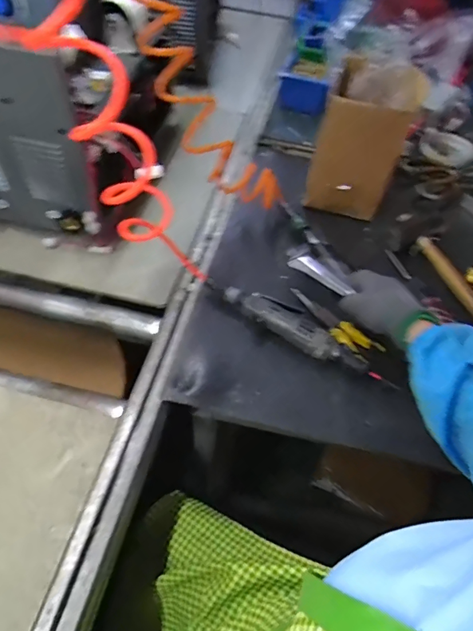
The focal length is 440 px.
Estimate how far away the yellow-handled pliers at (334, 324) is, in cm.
66.8
